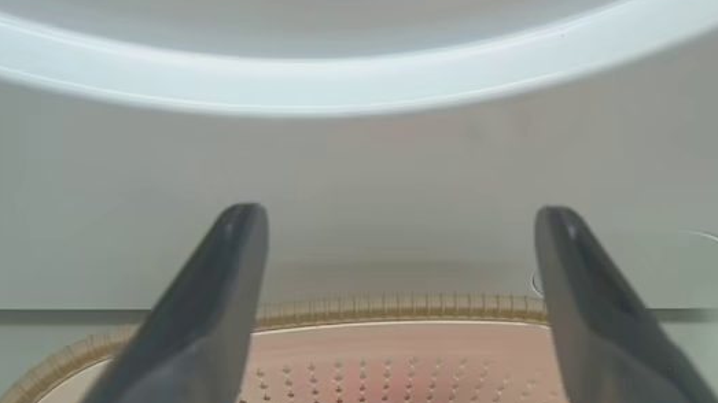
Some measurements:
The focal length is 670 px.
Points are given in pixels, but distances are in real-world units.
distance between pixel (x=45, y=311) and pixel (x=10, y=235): 11.4 centimeters
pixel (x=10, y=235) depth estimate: 31.5 centimeters
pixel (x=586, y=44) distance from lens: 21.5 centimeters
